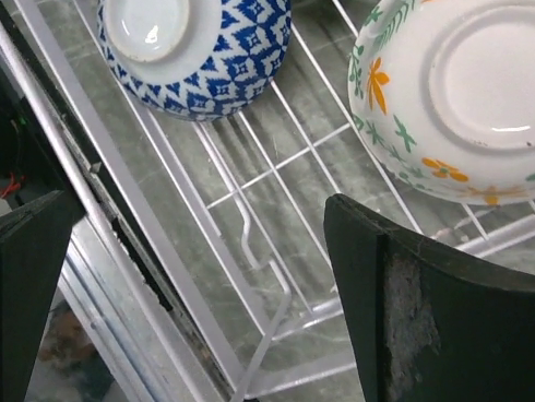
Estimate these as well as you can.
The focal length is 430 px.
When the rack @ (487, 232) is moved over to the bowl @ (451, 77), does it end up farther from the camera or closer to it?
closer
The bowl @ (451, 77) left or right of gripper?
right
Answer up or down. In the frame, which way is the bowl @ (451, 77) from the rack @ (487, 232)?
up
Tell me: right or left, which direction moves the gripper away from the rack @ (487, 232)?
left
